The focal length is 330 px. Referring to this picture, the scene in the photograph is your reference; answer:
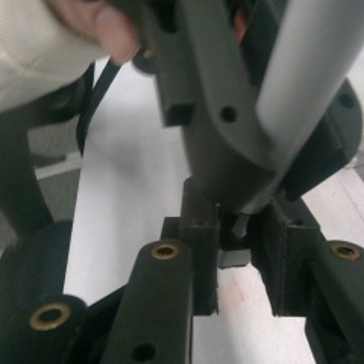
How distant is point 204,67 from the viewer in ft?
0.25

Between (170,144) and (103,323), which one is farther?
(170,144)

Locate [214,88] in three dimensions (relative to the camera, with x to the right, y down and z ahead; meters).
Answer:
(0.008, -0.021, 0.075)

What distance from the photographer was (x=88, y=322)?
5.9 centimetres

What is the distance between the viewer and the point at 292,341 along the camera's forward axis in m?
0.17

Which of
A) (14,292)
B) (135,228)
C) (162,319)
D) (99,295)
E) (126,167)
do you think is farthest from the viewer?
(14,292)

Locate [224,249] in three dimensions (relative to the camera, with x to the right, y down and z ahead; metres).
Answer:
(0.013, 0.020, 0.095)

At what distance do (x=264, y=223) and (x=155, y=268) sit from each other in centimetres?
3.5

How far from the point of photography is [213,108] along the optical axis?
0.07 meters

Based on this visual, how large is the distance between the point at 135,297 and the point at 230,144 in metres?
0.04

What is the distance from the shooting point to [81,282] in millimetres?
230

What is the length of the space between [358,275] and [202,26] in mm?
65

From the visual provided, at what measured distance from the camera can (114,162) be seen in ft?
1.00

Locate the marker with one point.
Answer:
(310, 68)

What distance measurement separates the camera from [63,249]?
0.33m

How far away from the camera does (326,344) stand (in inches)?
2.49

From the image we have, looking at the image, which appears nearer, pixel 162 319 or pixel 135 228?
pixel 162 319
